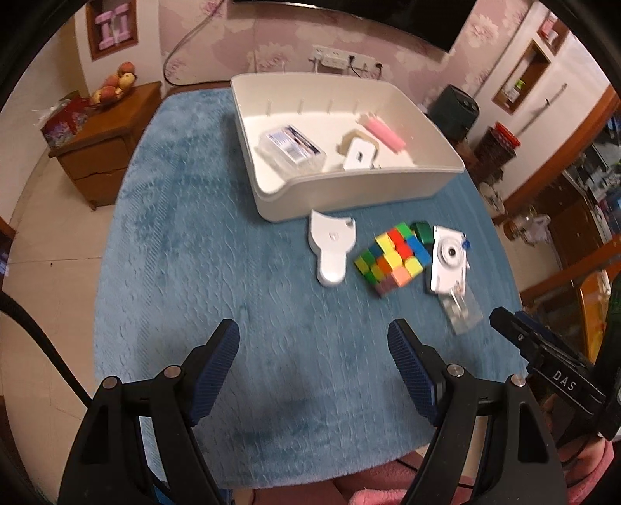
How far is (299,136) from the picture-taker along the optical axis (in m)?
0.30

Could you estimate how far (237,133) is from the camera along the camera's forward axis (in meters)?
0.33

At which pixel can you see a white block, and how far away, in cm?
(361, 154), 27.5 cm

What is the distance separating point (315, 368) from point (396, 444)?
0.453 ft

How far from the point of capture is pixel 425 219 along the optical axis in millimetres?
338

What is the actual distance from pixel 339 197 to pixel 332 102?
0.25 metres

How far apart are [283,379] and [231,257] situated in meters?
0.14

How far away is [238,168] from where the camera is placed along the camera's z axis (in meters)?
0.30

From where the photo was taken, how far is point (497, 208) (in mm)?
1251

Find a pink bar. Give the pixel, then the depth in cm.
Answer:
(382, 132), 38.5 cm

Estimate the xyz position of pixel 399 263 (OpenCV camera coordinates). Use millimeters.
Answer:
(87, 4, 225)

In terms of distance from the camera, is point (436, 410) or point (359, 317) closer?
point (436, 410)

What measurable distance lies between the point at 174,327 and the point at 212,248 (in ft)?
0.32

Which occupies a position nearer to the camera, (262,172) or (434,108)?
(262,172)

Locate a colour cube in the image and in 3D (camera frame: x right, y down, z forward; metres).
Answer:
(392,258), at (0.080, -0.001, 0.226)

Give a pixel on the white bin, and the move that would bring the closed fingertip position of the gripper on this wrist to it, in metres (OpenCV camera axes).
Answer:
(349,194), offset (0.045, -0.110, 0.137)

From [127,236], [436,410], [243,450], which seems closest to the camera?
[436,410]

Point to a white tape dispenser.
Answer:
(330,249)

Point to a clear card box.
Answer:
[291,150]

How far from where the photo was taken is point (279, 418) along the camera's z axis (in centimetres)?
19.5

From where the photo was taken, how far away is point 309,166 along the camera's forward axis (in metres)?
0.30

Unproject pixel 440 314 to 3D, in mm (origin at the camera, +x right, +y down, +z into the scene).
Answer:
(171, 72, 276)

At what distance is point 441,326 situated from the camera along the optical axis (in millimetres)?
269
